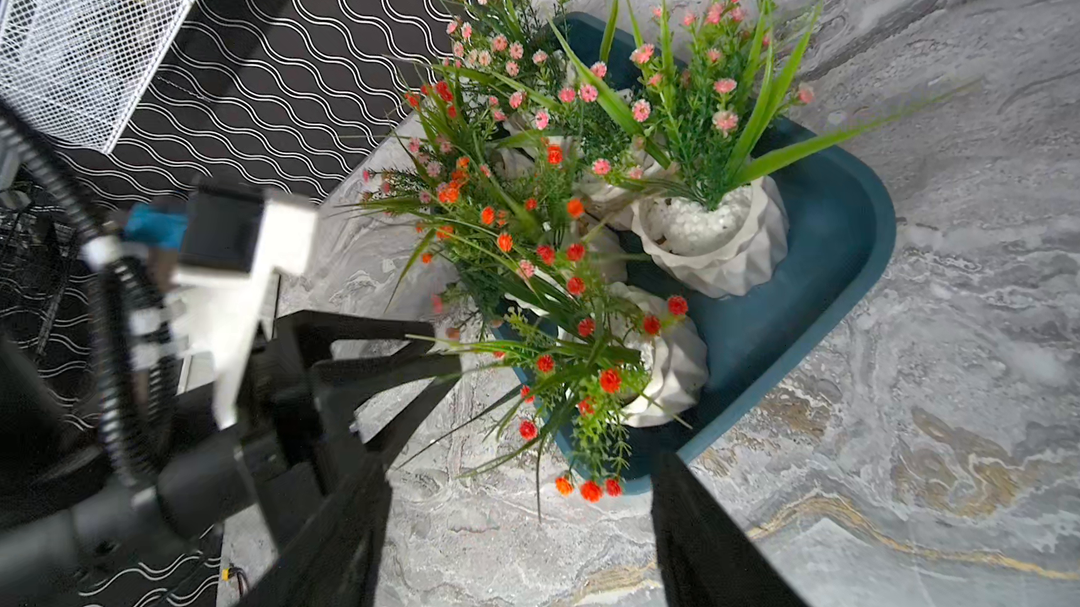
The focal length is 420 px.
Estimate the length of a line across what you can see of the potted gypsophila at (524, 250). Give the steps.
Actual span: about 28.6 cm
Edges: (459, 85), (618, 490)
Span in pixels = sqrt((618 - 459)^2 + (490 - 85)^2) = 435 px
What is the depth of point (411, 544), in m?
0.438
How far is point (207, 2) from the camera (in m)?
0.531
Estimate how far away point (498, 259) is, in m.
0.270
